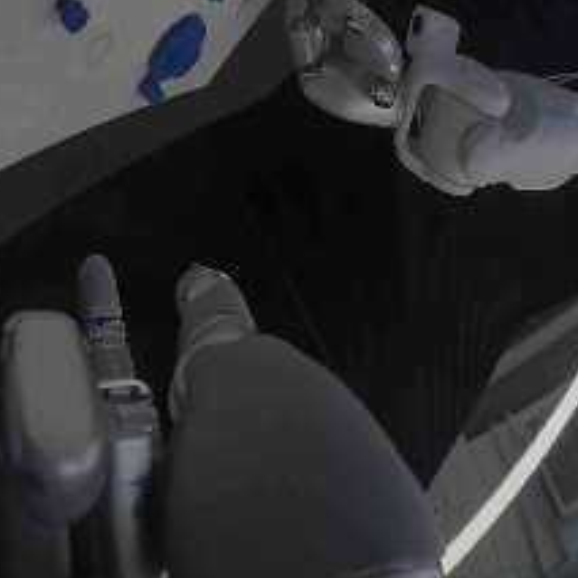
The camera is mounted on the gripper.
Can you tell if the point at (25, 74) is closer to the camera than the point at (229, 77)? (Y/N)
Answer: Y
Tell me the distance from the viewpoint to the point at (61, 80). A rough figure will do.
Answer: 0.21 m
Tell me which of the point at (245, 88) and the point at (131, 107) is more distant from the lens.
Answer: the point at (245, 88)
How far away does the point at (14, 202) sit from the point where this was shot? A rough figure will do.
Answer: 0.28 m
